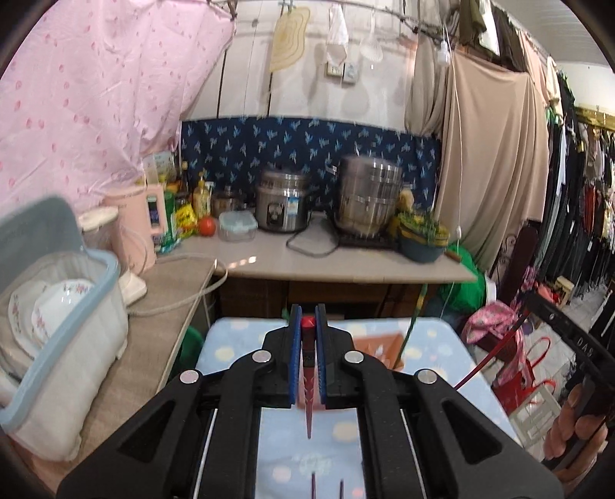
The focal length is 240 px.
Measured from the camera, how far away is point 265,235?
0.988 meters

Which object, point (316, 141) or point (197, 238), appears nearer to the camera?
point (197, 238)

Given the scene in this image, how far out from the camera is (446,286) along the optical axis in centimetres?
102.3

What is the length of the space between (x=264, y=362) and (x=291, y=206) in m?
0.922

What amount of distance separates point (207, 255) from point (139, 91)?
2.403 feet

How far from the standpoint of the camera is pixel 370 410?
4.9 centimetres

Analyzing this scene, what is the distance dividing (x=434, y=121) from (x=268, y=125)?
920mm

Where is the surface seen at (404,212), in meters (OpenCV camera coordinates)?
(0.451, -0.174, 1.038)

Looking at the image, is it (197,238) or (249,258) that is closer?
(249,258)

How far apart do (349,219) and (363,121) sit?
0.662 m

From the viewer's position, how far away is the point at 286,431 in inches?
12.76

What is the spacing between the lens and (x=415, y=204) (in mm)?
1193

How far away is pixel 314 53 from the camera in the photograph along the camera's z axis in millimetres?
979

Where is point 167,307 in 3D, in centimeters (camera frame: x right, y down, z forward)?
(-33.3, 13.9, 47.8)

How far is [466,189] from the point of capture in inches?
43.14

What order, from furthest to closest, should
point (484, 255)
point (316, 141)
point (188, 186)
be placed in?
1. point (484, 255)
2. point (316, 141)
3. point (188, 186)

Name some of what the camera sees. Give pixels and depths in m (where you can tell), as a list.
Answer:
- light blue dotted table (238, 338): 0.524 m
- back counter (346, 265): 0.838 m
- rice cooker (283, 207): 0.954 m
- steel steamer pot (367, 200): 0.892 m
- blue-rimmed plastic bin (62, 346)
- red chopstick (308, 378)

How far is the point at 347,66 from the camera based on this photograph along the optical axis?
39.49 inches
